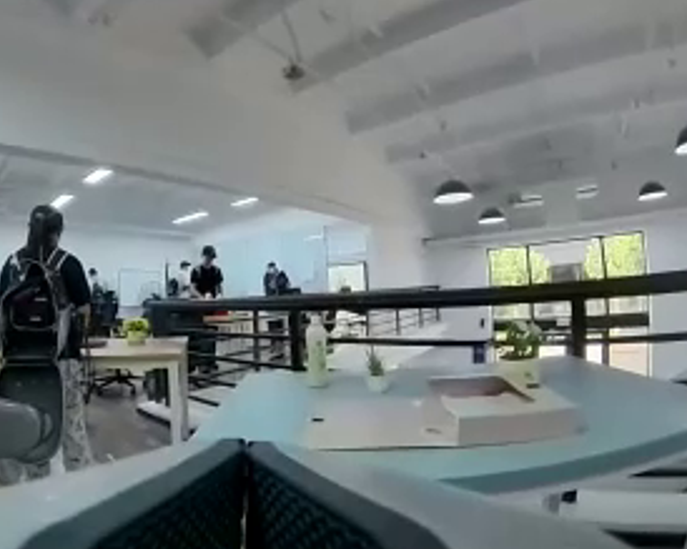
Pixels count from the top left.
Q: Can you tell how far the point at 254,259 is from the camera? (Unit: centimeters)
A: That's 623.3 cm.
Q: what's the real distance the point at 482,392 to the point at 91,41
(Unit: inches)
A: They're about 153.1 in apart.
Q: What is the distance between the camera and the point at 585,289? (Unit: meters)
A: Approximately 1.451 m.
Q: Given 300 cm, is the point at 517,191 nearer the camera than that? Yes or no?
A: No
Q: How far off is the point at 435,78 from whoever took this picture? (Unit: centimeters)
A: About 499.6 cm.
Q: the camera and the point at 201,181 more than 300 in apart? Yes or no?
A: No
